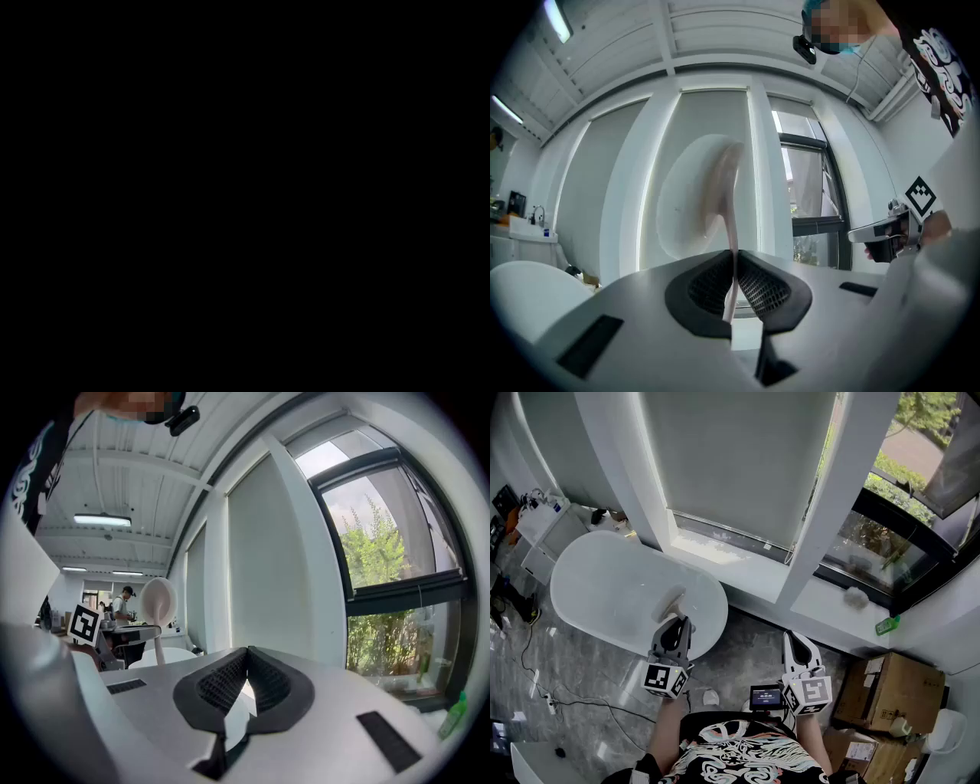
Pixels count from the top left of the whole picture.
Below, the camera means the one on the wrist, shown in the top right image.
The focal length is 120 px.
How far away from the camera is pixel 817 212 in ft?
3.65

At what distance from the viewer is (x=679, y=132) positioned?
3.038ft

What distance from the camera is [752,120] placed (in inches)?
37.09

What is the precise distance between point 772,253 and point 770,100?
66.73 inches

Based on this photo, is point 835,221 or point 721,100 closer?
point 835,221

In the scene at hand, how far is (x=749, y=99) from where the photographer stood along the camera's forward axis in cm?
109.9

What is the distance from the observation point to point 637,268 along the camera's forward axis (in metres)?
0.61

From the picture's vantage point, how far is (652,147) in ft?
2.72

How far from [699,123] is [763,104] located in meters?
0.60

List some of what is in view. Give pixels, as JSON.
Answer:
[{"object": "handle", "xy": [730, 218]}]

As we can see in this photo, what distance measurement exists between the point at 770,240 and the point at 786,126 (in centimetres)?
134.1

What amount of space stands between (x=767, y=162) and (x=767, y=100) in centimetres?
66.0

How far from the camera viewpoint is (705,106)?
41.01 inches

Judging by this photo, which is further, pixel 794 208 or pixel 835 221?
pixel 794 208

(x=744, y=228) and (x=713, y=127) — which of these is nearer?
(x=744, y=228)

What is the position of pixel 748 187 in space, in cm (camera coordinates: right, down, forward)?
(8.8, -5.9, 80.3)

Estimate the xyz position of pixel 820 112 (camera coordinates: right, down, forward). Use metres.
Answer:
(1.088, -1.068, 1.102)

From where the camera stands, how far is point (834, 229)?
0.83 m
